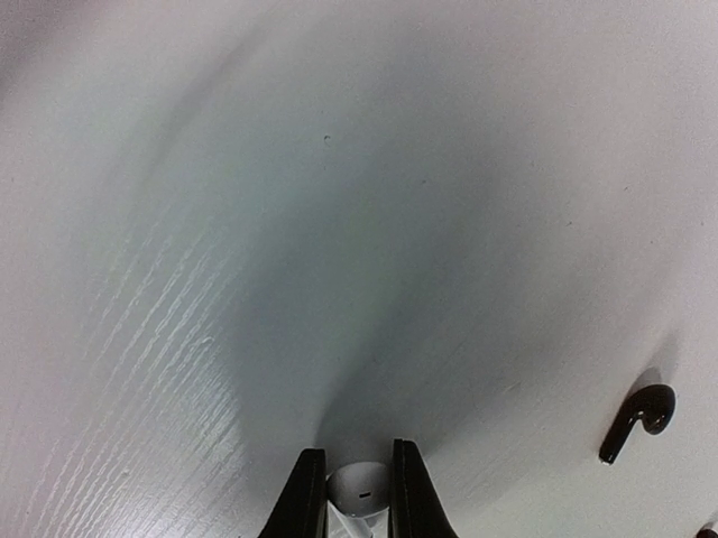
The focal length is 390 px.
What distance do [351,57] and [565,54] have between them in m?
0.06

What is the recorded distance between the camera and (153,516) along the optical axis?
0.10 metres

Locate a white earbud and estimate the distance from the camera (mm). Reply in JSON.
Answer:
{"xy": [360, 493], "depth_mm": 90}

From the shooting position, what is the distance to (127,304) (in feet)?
0.29

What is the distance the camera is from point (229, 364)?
0.300 ft

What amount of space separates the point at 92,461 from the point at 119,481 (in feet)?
0.04

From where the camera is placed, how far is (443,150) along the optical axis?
0.09m

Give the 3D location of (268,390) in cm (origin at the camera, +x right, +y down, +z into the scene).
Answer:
(-2.1, 3.0, 9.2)

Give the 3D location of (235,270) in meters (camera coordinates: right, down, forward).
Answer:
(-0.028, 0.000, 0.089)

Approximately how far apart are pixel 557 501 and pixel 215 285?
0.412 ft

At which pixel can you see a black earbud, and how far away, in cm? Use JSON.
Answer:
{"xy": [642, 417], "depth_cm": 9.1}

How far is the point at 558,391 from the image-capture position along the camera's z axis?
0.10 m

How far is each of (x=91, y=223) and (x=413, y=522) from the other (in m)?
0.10

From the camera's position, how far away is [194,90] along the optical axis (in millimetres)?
84

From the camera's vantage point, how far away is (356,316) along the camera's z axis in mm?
91

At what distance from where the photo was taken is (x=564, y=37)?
8.4cm
